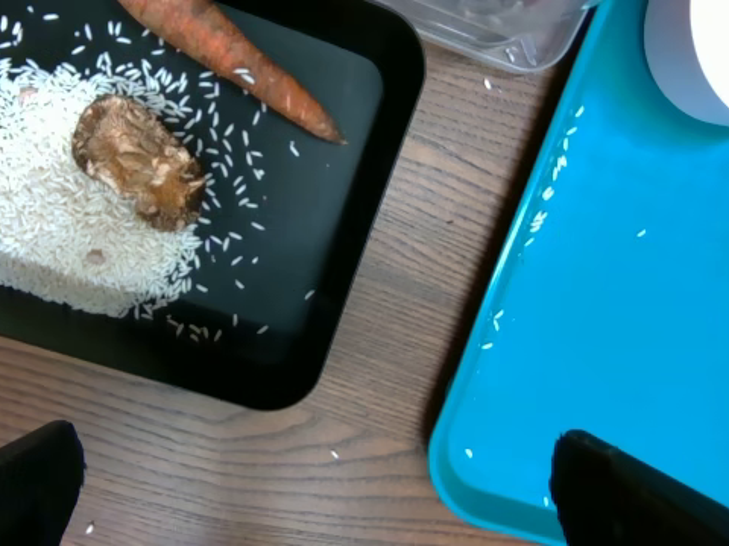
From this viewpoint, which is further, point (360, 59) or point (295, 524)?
point (295, 524)

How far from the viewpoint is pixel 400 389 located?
0.926 feet

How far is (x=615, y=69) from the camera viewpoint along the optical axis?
268 millimetres

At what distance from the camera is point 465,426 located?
289 millimetres

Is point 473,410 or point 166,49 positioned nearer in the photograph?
point 166,49

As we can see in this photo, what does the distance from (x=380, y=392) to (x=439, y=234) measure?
0.309 ft

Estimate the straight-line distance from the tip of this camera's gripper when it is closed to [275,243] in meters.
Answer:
0.171

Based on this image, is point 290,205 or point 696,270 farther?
point 696,270

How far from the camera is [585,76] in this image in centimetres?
26.5

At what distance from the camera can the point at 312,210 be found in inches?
10.01

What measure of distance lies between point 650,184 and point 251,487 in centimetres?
28.0

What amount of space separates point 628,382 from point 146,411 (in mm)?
276

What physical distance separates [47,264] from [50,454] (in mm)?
194

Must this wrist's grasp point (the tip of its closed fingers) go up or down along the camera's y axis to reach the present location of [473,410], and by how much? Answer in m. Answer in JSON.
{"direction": "down", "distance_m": 0.045}

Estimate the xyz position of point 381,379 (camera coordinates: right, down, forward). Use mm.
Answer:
(9, 60, 280)

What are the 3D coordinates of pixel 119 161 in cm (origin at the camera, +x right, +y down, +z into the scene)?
(-11.1, -5.1, 21.3)

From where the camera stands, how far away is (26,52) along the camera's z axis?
0.220m

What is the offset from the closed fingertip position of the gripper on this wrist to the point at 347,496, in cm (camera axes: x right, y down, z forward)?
(-0.1, 9.8, 19.4)

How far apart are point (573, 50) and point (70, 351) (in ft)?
0.983

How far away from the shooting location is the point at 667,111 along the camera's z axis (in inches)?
10.88

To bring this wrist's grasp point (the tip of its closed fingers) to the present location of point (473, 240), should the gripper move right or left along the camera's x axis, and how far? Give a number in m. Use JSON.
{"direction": "right", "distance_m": 0.068}

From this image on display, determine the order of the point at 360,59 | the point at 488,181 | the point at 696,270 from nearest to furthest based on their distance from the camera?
1. the point at 360,59
2. the point at 488,181
3. the point at 696,270

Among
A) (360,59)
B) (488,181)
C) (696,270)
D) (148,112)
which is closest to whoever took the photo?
(148,112)

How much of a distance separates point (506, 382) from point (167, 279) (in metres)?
0.196

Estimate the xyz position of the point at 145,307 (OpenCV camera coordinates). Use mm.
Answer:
(-115, 18, 248)

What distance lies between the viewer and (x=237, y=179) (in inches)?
9.66

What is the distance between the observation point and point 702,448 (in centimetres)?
31.7
